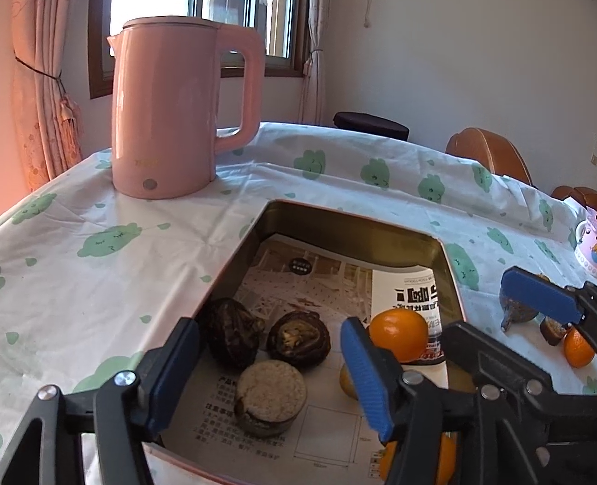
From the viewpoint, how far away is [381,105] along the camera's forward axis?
2.236 meters

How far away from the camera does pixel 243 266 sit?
201mm

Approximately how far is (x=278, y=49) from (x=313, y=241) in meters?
2.212

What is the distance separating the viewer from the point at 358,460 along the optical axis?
11.2cm

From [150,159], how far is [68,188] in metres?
0.117

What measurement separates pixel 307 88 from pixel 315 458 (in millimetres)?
2429

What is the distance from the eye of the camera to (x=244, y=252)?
0.188 metres

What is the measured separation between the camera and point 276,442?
0.117m

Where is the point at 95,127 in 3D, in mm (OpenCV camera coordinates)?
(-714, -427, 755)

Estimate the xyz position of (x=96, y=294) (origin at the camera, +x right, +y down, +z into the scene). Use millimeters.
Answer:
(-153, 39, 173)

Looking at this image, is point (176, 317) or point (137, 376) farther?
point (176, 317)

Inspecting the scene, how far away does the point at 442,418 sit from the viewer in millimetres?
57

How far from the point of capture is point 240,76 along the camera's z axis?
4.618ft

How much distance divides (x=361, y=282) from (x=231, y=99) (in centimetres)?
152.3

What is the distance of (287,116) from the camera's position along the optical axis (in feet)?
6.871

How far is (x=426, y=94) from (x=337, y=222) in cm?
246.0

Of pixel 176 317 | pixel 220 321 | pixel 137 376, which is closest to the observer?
pixel 137 376

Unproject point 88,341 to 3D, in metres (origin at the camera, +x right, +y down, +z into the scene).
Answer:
(-0.137, 0.066, 0.140)

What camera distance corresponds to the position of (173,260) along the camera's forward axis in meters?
0.218

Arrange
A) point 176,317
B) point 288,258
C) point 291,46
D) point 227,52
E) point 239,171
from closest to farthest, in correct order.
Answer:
1. point 176,317
2. point 288,258
3. point 227,52
4. point 239,171
5. point 291,46

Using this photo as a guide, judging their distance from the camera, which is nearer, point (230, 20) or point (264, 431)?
point (264, 431)

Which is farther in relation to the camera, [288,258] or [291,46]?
[291,46]

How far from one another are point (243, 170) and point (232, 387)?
0.983 ft
